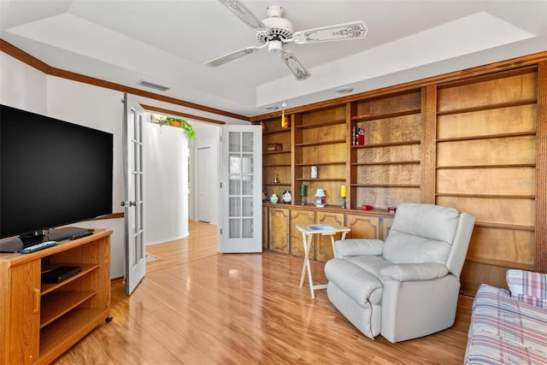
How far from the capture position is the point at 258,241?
460cm

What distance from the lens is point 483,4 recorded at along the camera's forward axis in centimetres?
219

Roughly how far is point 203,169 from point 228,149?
3.54 metres

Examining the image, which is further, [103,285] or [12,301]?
[103,285]

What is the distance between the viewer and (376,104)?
376 cm

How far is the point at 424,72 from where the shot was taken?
2.86 m

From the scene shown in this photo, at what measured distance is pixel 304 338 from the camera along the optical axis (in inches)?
82.7

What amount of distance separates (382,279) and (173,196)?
467 cm

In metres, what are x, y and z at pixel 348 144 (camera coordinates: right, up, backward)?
(1.07, 0.55, -3.79)

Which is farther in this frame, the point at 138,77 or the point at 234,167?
the point at 234,167

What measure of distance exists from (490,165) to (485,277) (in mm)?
1223

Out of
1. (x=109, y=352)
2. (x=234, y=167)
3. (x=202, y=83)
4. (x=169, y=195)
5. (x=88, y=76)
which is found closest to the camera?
(x=109, y=352)

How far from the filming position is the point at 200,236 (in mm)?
5895

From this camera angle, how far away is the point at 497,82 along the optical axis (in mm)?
2830

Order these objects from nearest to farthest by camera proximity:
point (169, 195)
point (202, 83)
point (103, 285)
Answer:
point (103, 285), point (202, 83), point (169, 195)

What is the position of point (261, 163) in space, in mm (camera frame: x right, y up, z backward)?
(-217, 330, -4633)

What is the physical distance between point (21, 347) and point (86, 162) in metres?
1.33

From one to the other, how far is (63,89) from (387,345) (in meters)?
3.93

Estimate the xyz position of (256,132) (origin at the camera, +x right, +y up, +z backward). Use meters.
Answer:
(-0.29, 0.88, -4.62)

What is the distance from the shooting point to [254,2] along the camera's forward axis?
2.15m

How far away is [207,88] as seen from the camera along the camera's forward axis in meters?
3.55

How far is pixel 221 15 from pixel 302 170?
281 centimetres
